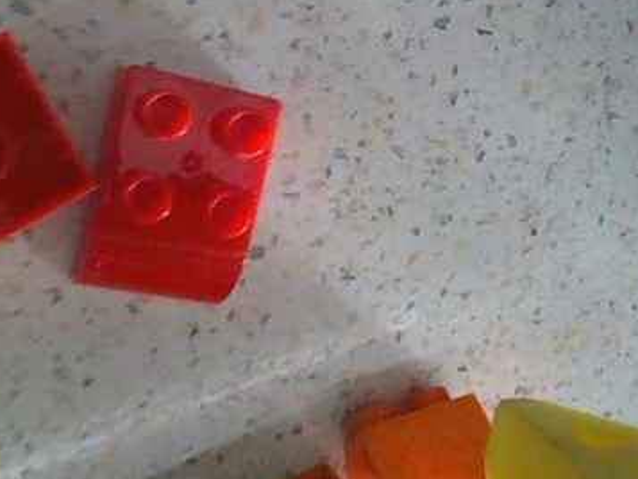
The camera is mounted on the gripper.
Question: Camera distance of the orange lego at x=417, y=474 in centimetres?
Answer: approximately 15.7 centimeters

Question: In the end effector frame, what up/down move lines me up with the orange lego at x=417, y=474 in centimetres?
Answer: down: 5.8 centimeters

Question: Which way should the end effector shift to line up with the orange lego at x=417, y=474, left or right?
Answer: right

